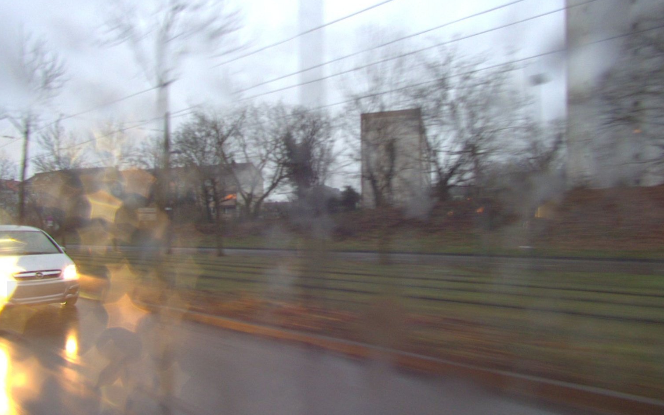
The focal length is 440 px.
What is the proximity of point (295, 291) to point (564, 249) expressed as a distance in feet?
54.8

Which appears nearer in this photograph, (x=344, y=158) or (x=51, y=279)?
(x=51, y=279)

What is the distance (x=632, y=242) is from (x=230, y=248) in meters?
25.5

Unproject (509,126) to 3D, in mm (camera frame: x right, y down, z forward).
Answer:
(9123, -4055, 23355)

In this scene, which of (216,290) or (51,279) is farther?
(216,290)

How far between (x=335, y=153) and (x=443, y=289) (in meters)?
24.0

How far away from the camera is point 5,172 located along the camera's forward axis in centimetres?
4253

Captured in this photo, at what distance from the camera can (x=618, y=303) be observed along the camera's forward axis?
295 inches

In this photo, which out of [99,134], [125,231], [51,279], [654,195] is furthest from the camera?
[125,231]

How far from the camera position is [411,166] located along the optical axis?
106ft

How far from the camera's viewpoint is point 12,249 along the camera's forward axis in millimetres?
7943

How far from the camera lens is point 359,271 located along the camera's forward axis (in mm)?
14894

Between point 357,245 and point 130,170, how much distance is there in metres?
16.4

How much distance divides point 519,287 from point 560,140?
20.0m

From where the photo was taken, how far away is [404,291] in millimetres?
9211

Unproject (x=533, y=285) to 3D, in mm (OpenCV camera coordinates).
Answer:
(4612, 1734, 10295)

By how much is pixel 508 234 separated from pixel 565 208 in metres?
3.50

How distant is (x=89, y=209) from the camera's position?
61.3m

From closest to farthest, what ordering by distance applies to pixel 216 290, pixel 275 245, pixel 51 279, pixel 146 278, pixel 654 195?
pixel 51 279 < pixel 216 290 < pixel 146 278 < pixel 654 195 < pixel 275 245

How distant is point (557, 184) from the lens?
27.3m

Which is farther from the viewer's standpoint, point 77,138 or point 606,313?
point 77,138

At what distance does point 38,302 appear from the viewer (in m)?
8.07

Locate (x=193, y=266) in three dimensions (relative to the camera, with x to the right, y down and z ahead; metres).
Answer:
(-5.36, 2.23, 16.63)
